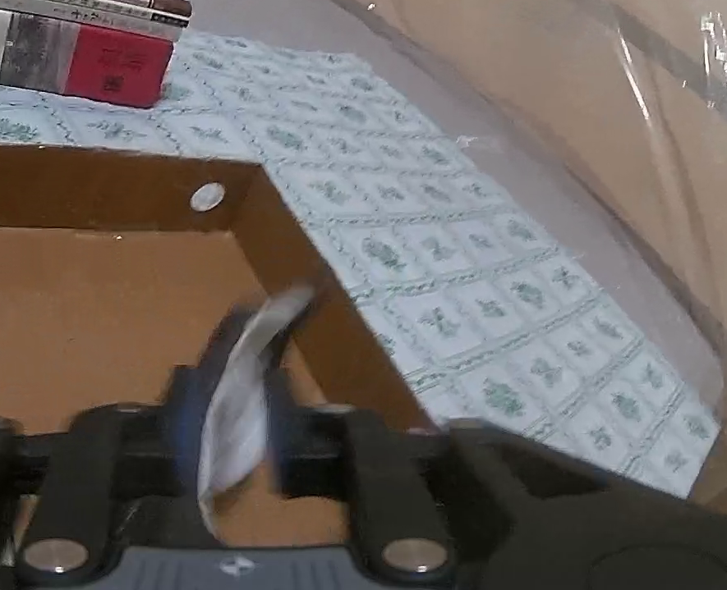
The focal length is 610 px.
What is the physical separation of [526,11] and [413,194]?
0.76 m

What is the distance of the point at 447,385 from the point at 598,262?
0.53 metres

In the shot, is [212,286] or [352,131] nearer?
[212,286]

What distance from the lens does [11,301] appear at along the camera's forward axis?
1.009 ft

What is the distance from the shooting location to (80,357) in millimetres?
310

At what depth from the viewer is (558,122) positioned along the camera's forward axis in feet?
3.92

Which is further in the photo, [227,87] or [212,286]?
[227,87]

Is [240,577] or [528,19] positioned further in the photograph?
[528,19]

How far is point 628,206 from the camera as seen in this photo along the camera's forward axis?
1.12 metres

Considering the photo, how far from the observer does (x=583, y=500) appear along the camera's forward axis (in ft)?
0.24

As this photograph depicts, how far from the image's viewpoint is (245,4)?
0.99 m

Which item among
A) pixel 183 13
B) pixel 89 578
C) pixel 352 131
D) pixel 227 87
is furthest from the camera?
pixel 352 131

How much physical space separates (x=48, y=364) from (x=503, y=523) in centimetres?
28.7

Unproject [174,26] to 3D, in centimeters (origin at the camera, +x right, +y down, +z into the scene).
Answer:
(-16.9, -24.9, 50.9)

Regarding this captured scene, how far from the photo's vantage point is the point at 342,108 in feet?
2.69

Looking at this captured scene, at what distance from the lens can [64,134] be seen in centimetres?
44.6

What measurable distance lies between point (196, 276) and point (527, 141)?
947mm

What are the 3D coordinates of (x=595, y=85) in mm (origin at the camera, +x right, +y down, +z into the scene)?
(488, -404, 1138)

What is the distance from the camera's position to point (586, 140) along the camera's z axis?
1161 millimetres

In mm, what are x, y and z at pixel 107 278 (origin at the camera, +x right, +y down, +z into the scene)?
(-160, -9, 363)

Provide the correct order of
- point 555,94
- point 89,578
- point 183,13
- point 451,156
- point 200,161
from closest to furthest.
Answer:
1. point 89,578
2. point 200,161
3. point 183,13
4. point 451,156
5. point 555,94

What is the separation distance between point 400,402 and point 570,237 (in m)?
0.66

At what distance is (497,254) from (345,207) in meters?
0.22
